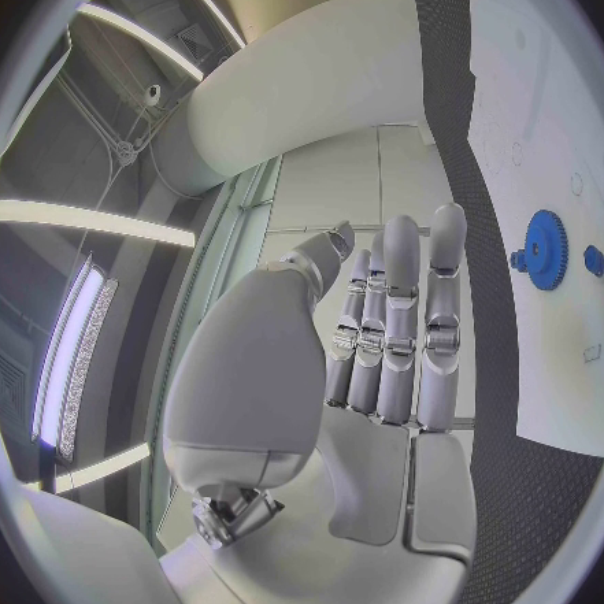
Q: Looking at this photo, what's the depth of the point at (182, 211)? Answer in meters. Format: JSON
A: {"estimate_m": 1.52}
Q: Looking at this photo, what's the depth of the point at (229, 188)? Answer in meters. Format: JSON
A: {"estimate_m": 1.64}
Q: Looking at this photo, what's the depth of the point at (462, 406)? Answer in meters. Format: JSON
A: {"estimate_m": 0.66}
Q: Looking at this photo, what's the depth of the point at (162, 180)? Answer in meters. Format: JSON
A: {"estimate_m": 1.34}
Q: Looking at this photo, what's the depth of the point at (180, 238)? Answer in meters. Format: JSON
A: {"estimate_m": 1.21}
Q: Looking at this photo, what's the depth of the point at (162, 186)? Answer in meters. Format: JSON
A: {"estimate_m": 1.35}
